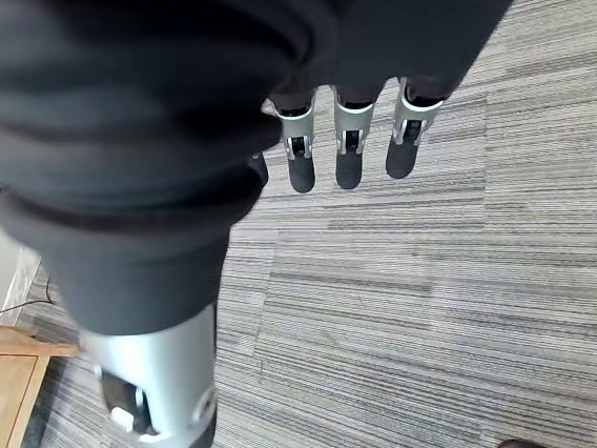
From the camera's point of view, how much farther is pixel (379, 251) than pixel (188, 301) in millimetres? 566
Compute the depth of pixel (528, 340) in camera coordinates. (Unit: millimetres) 478
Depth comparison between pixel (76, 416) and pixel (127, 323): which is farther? pixel (76, 416)
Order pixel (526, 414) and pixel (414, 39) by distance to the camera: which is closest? pixel (414, 39)
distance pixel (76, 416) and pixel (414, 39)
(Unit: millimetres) 1199
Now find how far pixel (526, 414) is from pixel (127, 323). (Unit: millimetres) 571
